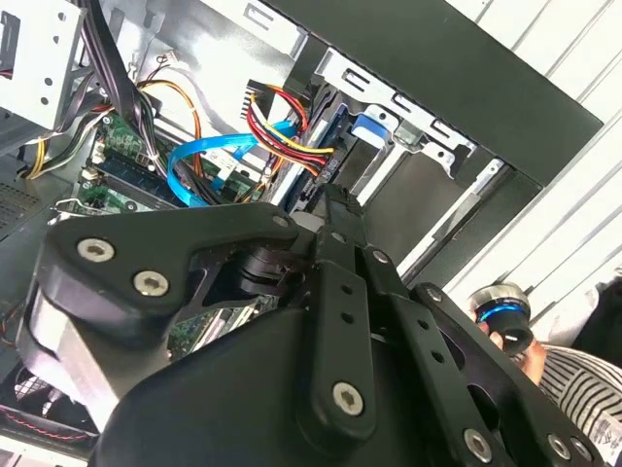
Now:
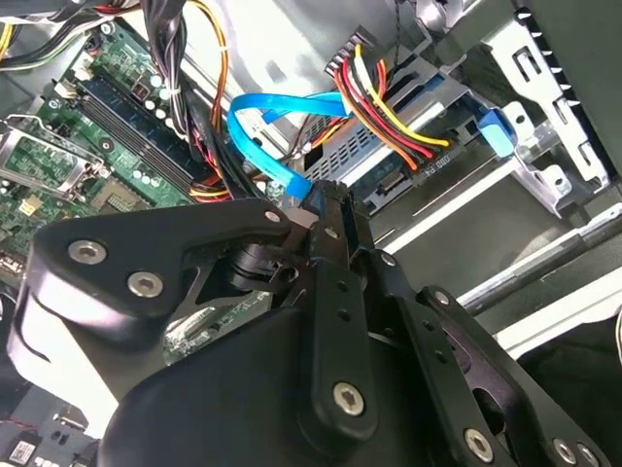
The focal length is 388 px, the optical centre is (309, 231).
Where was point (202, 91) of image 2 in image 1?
hidden
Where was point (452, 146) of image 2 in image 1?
[336, 151]
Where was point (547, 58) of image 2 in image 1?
[369, 71]
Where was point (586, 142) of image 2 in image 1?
[436, 121]
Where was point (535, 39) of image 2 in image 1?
[352, 61]
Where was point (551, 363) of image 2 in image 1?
[620, 318]
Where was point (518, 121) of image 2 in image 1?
[381, 117]
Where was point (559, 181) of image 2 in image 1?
[441, 154]
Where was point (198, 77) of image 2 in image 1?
[186, 136]
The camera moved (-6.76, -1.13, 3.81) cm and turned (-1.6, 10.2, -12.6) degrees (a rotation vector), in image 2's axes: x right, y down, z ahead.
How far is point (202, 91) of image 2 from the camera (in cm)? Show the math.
In image 1: hidden, so can't triangulate
Estimated depth ~ 28.8 cm
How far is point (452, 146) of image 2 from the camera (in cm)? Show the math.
In image 1: (336, 151)
Lens distortion: small
Corrected for the turn = (336, 151) rotated by (1.6, -10.2, 12.6) degrees = (285, 140)
Parallax in x = 285 - 452 = -167 px
Pixels from centre = 285 - 309 = -24 px
Depth = (focal length * move right - pixels from centre * move ahead) / parallax = (388 * (-6.76) - (-24) * 3.81) / (-167) = (-2622.88 - (-91.44)) / (-167) = -2531.44 / (-167) = 15.2 cm
